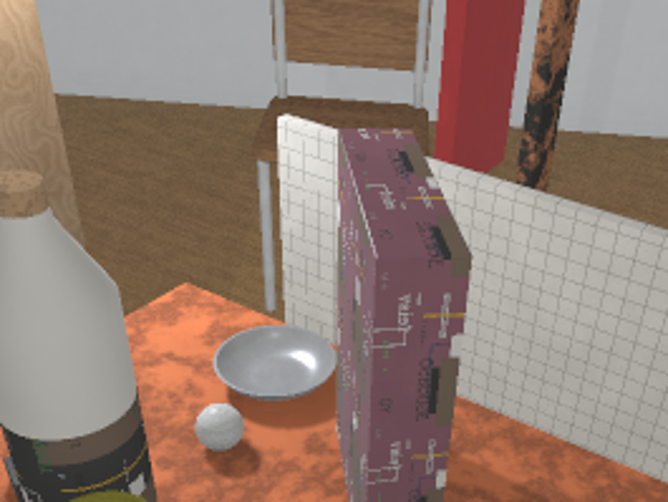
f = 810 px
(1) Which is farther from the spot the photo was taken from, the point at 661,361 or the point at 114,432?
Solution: The point at 661,361
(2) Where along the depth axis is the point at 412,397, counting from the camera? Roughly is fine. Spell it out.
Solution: Five hundred fourteen millimetres
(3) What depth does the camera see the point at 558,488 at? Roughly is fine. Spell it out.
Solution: Six hundred ninety-eight millimetres
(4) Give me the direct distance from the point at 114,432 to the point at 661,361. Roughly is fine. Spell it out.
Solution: Six hundred eight millimetres
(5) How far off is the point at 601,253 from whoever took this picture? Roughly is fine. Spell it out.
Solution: Eight hundred seventy-four millimetres
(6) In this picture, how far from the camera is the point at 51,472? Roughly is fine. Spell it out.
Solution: Five hundred forty-eight millimetres
